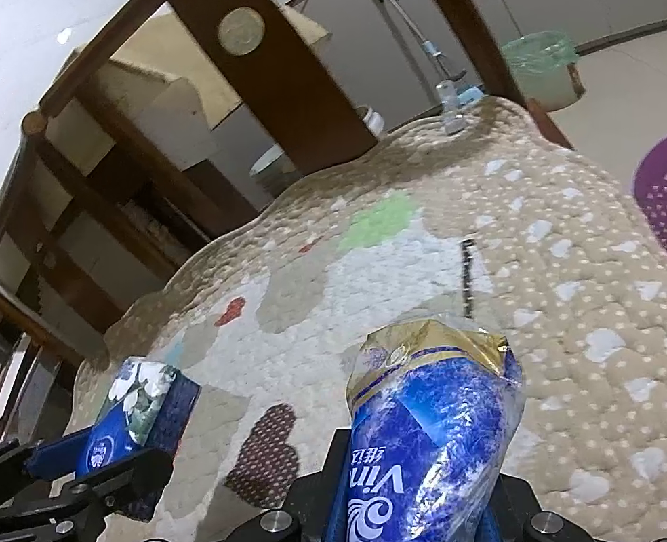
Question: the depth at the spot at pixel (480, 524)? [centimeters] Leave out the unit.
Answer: 7.6

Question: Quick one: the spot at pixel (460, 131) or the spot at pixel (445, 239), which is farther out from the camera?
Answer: spot at pixel (460, 131)

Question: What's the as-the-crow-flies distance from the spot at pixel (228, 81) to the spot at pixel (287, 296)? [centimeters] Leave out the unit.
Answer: 23.6

